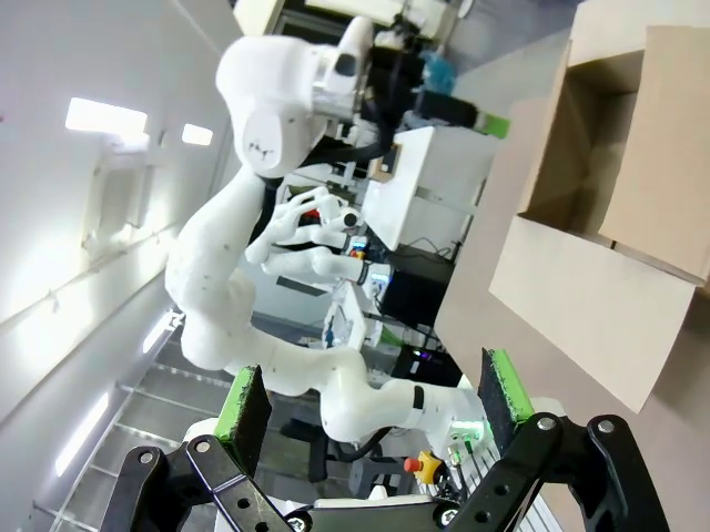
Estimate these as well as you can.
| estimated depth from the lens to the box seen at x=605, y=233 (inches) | 13.1 |
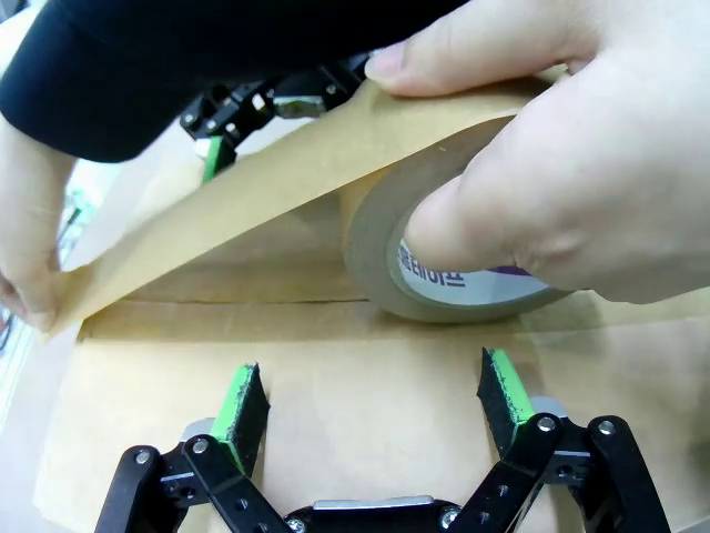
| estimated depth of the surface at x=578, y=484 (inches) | 3.4 |
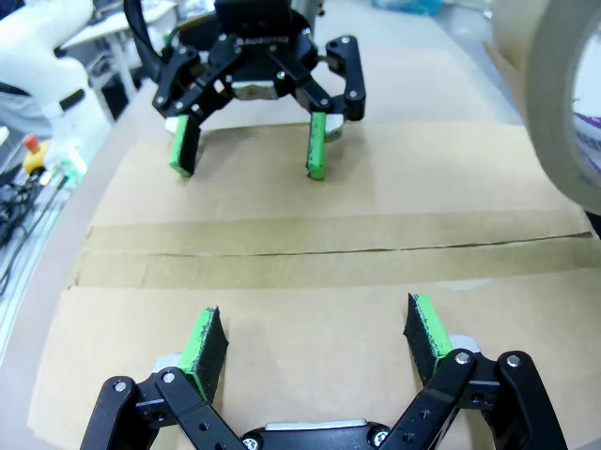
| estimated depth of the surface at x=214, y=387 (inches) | 4.9 |
